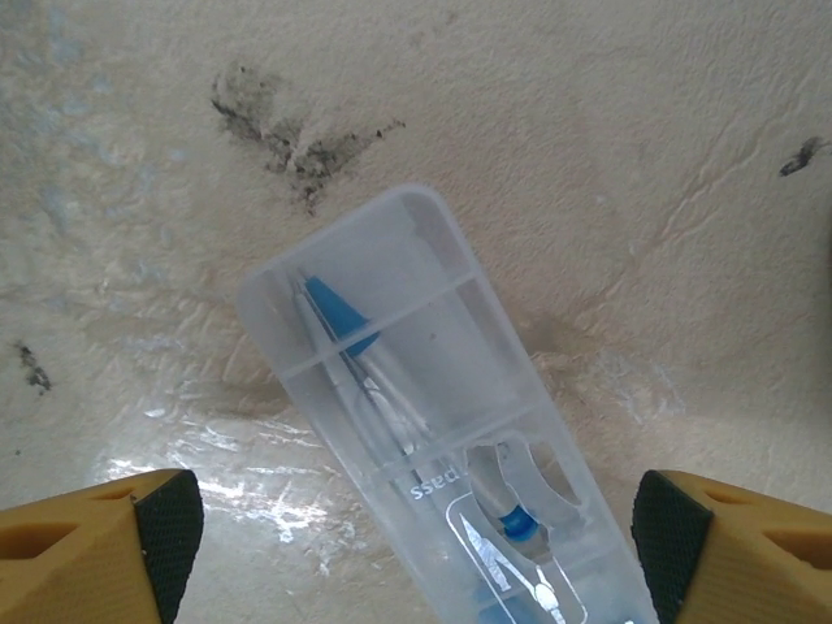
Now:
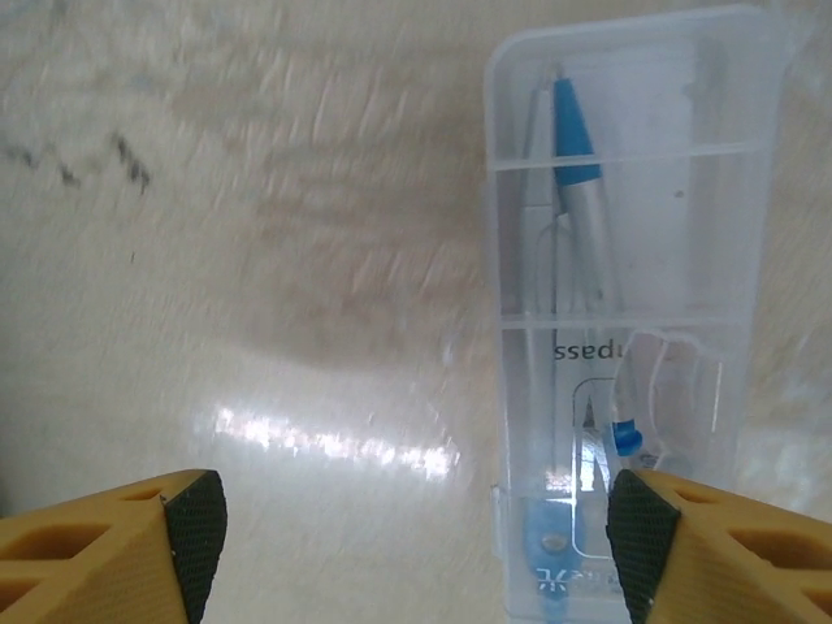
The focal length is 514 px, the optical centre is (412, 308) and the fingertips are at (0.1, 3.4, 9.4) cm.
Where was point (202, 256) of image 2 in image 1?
[94, 460]
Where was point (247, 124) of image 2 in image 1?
[160, 356]
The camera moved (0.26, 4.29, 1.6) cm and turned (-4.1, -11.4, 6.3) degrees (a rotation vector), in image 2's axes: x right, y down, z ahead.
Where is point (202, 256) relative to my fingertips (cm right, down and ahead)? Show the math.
In image 1: (94, 460)
Lens distortion: small
Corrected for the turn = (94, 460) rotated by (4.1, 11.4, -6.3) degrees = (240, 434)
Shift in y = 434 - 256 = 178 px
Pixels from centre = 434 - 308 = 126 px
Depth = (focal length · move down - pixels from centre · move ahead) / shift = (514 · 4.29 - 126 · 1.6) / 178 = (2205.06 - 201.6) / 178 = 2003.46 / 178 = 11.3 cm
Right of the camera = (x - centre x) · depth / focal length = (202 - 412) · 11.3 / 514 = -4.6 cm
Down from the camera = (y - centre y) · depth / focal length = (256 - 308) · 11.3 / 514 = -1.1 cm
Offset = (right, down, depth) - fingertips = (-4.6, -1.1, 11.3) - (0.1, 3.4, 9.4) = (-4.7, -4.5, 1.9) cm
If I closed now, would that point be between the fingertips? no
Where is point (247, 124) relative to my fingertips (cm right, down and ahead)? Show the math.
In image 1: (160, 356)
Lens distortion: small
Corrected for the turn = (160, 356) rotated by (4.1, 11.4, -6.3) degrees = (282, 337)
Shift in y = 337 - 124 = 213 px
Pixels from centre = 337 - 308 = 29 px
Depth = (focal length · move down - pixels from centre · move ahead) / shift = (514 · 4.29 - 29 · 1.6) / 213 = (2205.06 - 46.4) / 213 = 2158.66 / 213 = 10.1 cm
Right of the camera = (x - centre x) · depth / focal length = (247 - 412) · 10.1 / 514 = -3.2 cm
Down from the camera = (y - centre y) · depth / focal length = (124 - 308) · 10.1 / 514 = -3.6 cm
Offset = (right, down, depth) - fingertips = (-3.2, -3.6, 10.1) - (0.1, 3.4, 9.4) = (-3.3, -7.0, 0.7) cm
If I closed now, would that point be between the fingertips? no
